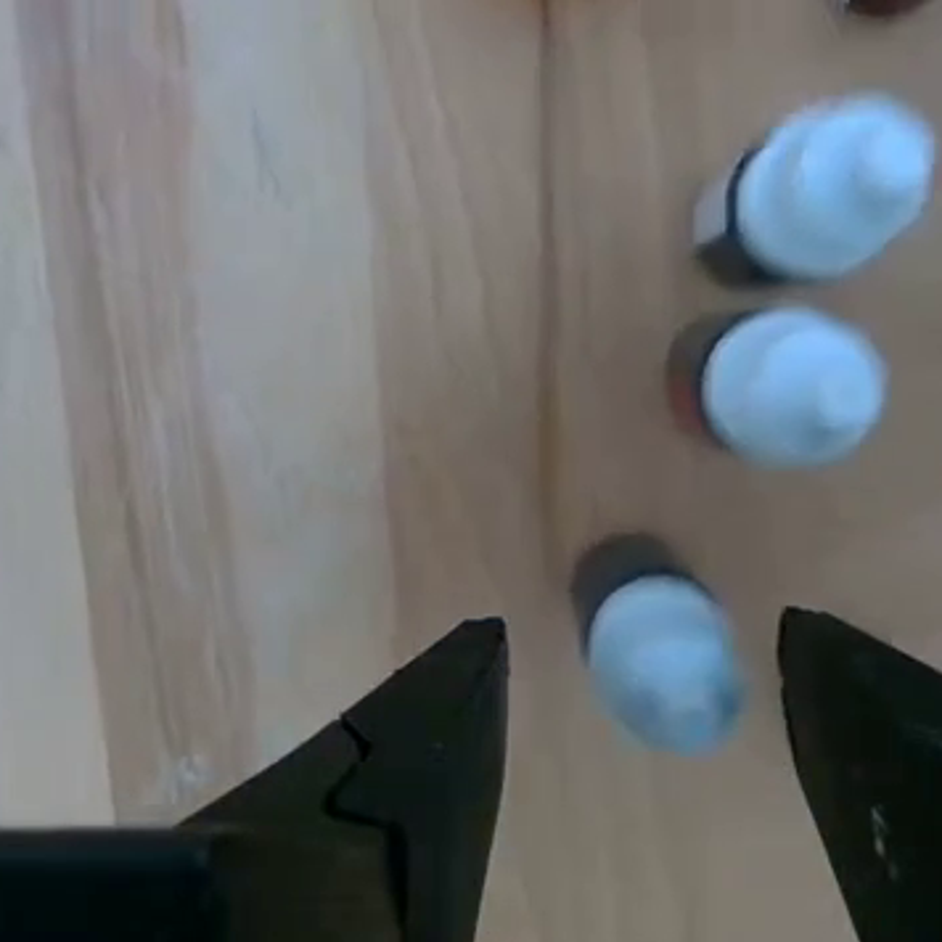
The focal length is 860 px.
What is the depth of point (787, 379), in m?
0.09
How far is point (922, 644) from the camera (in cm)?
13.8
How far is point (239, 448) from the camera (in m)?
0.13
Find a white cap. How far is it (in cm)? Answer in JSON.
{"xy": [797, 371], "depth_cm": 8.7}
